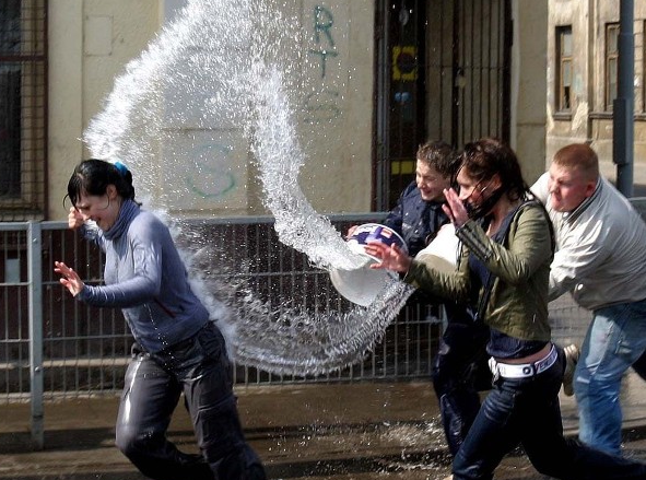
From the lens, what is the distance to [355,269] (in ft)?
23.7

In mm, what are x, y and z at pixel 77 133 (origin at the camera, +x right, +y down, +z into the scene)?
(-1619, -698, 10033)

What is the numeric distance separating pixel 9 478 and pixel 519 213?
307 centimetres

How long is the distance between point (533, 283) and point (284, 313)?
3.12 m

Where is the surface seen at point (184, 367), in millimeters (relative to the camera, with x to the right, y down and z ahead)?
(-554, 510, 6052)

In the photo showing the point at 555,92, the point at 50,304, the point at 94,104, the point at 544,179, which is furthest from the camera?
the point at 555,92

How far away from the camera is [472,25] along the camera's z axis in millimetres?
11758

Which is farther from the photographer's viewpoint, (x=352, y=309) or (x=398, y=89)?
(x=398, y=89)

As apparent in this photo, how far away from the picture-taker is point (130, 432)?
601 centimetres

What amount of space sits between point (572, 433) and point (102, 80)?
3.97 meters

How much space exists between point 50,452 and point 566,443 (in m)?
3.06

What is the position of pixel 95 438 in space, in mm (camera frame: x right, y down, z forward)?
(-1198, 1049, 8007)

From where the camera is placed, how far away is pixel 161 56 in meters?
10.2

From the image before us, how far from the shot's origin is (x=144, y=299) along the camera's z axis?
228 inches

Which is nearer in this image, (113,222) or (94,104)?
(113,222)

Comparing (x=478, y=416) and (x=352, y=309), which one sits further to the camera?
(x=352, y=309)

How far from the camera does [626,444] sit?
8148 mm

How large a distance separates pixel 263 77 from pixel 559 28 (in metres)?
31.0

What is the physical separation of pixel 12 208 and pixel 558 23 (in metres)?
31.7

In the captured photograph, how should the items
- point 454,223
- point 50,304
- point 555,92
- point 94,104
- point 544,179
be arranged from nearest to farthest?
point 454,223 → point 544,179 → point 50,304 → point 94,104 → point 555,92

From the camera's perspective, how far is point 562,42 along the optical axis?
4053cm

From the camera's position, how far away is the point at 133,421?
603cm

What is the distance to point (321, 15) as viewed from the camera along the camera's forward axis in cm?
1039
